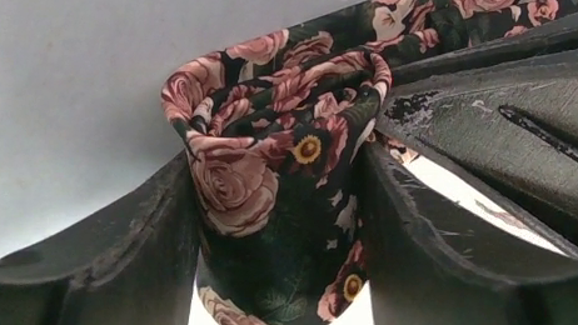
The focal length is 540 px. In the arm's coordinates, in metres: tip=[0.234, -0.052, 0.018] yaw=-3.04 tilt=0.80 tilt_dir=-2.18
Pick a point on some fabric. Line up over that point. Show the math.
Fabric: pixel (270, 103)
Where the gripper would land: (278, 152)
Error right in the image ~ -0.003 m
Error up in the image ~ 0.016 m
Image right, in the arm's axes = (cos(yaw), sin(yaw)) = (cos(-3.04), sin(-3.04)) = (-0.995, -0.101)
Image up, in the arm's axes = (-sin(yaw), cos(yaw)) = (0.101, -0.995)
Move = error right * image right + error up * image up = -0.003 * (-0.995, -0.101) + 0.016 * (0.101, -0.995) = (0.005, -0.016) m
Goal = tip + move = (0.234, -0.052) + (0.005, -0.016) = (0.239, -0.068) m
Distance to move = sqrt(0.005**2 + (-0.016)**2) = 0.017 m
Lined up already (within 0.02 m)? 0.017 < 0.02, so yes
